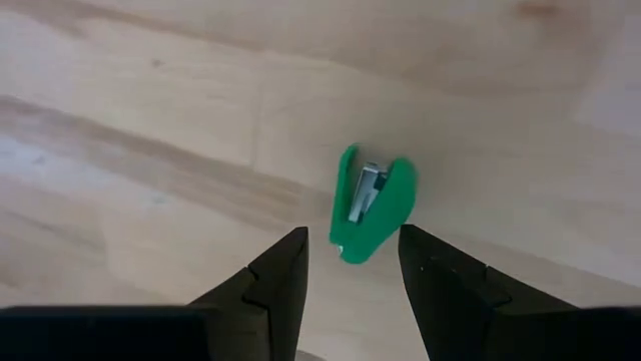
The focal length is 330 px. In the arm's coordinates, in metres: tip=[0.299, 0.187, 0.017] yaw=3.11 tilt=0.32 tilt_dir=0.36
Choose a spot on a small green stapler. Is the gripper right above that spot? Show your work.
Small green stapler: at (371, 205)
Spot straight below the gripper: (357, 226)
Offset right in the picture: about 0.004 m
Offset up in the picture: about 0.008 m
Picture right, in the arm's axes = (cos(yaw), sin(yaw)) = (cos(3.11), sin(3.11)) = (-1.000, 0.032)
Picture up, in the arm's axes = (-sin(yaw), cos(yaw)) = (-0.032, -1.000)
Move = offset right * picture right + offset up * picture up = 0.004 * (-1.000, 0.032) + 0.008 * (-0.032, -1.000) = (-0.004, -0.008) m
Target = tip + move = (0.299, 0.187) + (-0.004, -0.008) = (0.295, 0.179) m
Distance to move = sqrt((-0.004)^2 + (-0.008)^2) = 0.009 m
Lined up (within 0.02 m)? 0.009 < 0.02, so yes
